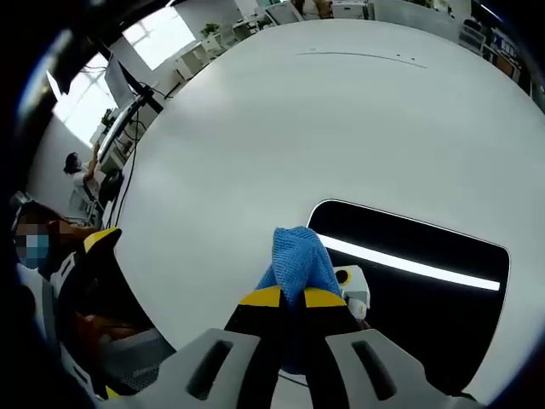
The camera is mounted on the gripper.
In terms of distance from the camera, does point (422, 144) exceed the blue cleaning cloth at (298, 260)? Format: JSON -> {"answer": true}
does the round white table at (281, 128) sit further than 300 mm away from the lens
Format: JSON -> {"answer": false}
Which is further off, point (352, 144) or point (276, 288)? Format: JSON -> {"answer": "point (352, 144)"}
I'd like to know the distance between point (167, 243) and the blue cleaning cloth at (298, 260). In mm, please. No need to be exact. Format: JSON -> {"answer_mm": 192}
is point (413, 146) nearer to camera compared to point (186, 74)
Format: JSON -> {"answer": true}
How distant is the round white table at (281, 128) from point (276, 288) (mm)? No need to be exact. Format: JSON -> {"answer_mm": 194}
